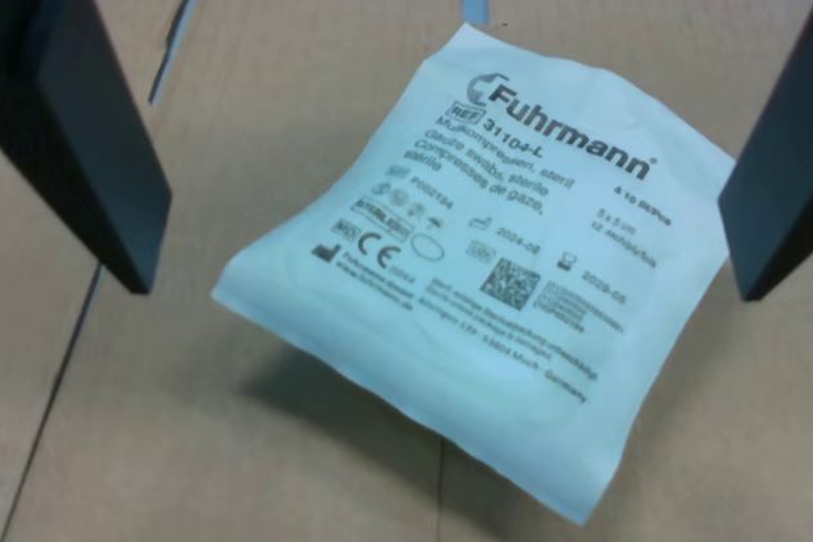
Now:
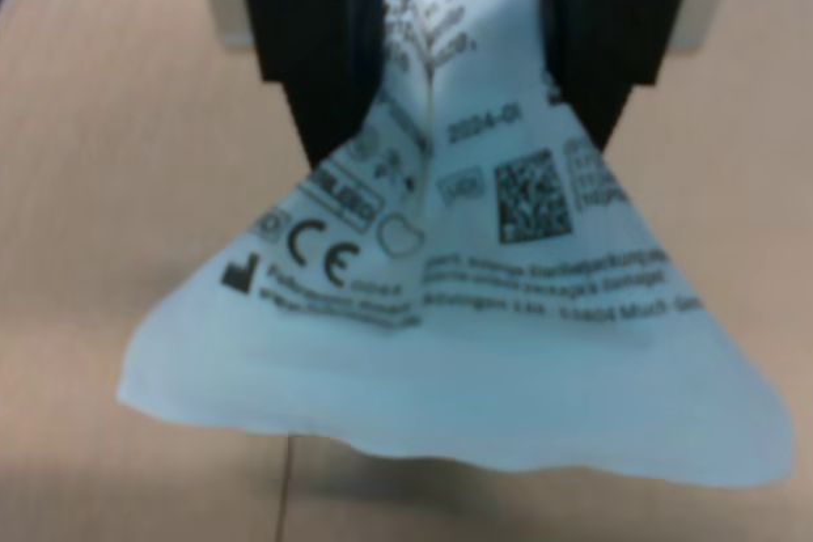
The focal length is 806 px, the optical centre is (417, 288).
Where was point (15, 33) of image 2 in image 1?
[191, 56]
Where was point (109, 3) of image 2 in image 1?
[266, 34]
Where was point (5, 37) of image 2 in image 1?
[184, 59]
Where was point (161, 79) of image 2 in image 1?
[315, 99]
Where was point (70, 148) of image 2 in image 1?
[248, 153]
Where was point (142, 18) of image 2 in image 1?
[294, 48]
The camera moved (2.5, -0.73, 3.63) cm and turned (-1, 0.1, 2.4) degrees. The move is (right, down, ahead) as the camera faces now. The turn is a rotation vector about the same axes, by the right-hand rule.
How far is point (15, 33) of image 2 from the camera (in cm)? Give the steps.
Same point in image 1: (191, 56)
Lens distortion: small
Corrected for the turn = (191, 56) rotated by (1, -0.1, -2.4) degrees = (178, 50)
Disparity in x = 178 - 15 = 163 px
Pixels from centre = 178 - 417 = -239 px
Depth = (focal length * move right - pixels from centre * move ahead) / disparity = (806 * 2.5 - (-239) * 3.63) / 163 = (2015 - (-867.57)) / 163 = 2882.57 / 163 = 17.7 cm
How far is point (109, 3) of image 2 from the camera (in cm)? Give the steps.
Same point in image 1: (266, 34)
Lens distortion: small
Corrected for the turn = (266, 34) rotated by (1, -0.1, -2.4) degrees = (253, 25)
Disparity in x = 253 - 109 = 144 px
Pixels from centre = 253 - 417 = -164 px
Depth = (focal length * move right - pixels from centre * move ahead) / disparity = (806 * 2.5 - (-164) * 3.63) / 144 = (2015 - (-595.32)) / 144 = 2610.32 / 144 = 18.1 cm
